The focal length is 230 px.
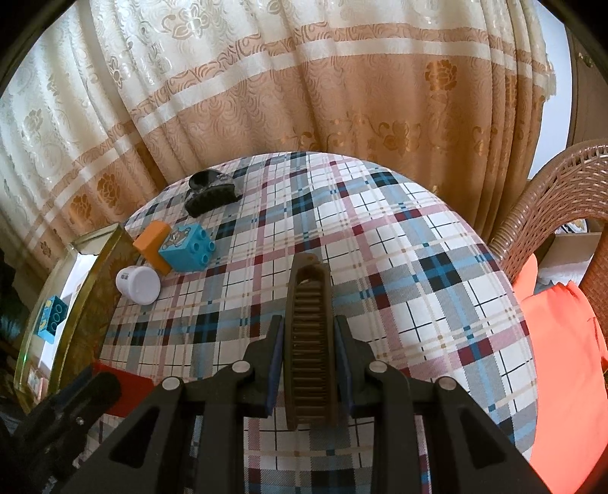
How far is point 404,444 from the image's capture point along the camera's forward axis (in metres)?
0.043

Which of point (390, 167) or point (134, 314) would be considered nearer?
point (134, 314)

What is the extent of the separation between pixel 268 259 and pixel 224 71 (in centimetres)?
31.8

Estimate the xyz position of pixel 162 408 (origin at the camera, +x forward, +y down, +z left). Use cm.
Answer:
(5.0, 4.5, 4.4)

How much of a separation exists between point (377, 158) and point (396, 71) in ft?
0.669

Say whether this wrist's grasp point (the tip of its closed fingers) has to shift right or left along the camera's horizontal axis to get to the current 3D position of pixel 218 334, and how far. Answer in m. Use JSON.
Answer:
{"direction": "left", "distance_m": 0.062}

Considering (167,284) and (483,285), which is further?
(167,284)

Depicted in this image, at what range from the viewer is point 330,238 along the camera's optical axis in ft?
0.573

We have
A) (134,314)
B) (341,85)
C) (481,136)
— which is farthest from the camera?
(481,136)

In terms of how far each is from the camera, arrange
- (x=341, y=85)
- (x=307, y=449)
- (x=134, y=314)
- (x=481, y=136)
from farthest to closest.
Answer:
(x=481, y=136), (x=341, y=85), (x=134, y=314), (x=307, y=449)

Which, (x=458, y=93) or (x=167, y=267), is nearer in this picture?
(x=167, y=267)

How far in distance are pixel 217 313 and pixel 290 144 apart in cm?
28.7

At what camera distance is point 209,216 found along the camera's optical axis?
0.252 meters

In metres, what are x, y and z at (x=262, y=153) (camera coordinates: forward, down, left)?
(0.355, -0.181, 0.073)

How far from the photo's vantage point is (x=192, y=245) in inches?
7.15

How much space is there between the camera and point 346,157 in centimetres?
24.3

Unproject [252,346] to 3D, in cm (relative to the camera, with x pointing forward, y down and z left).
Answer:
(9.2, 3.6, 2.3)

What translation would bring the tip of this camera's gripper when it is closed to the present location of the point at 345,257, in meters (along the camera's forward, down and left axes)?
(0.029, -0.040, -0.025)

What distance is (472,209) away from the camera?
1.536ft

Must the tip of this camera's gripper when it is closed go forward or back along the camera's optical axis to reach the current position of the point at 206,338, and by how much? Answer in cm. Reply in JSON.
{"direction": "forward", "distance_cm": 2.0}

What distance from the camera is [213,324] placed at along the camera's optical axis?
15.5 cm

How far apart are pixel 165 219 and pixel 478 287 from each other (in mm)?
358

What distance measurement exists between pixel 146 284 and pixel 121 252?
0.096 metres

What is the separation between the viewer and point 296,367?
101 mm

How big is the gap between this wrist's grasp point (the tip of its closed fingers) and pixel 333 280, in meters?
0.036

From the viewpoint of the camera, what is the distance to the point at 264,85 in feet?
0.851

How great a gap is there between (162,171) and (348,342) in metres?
0.481
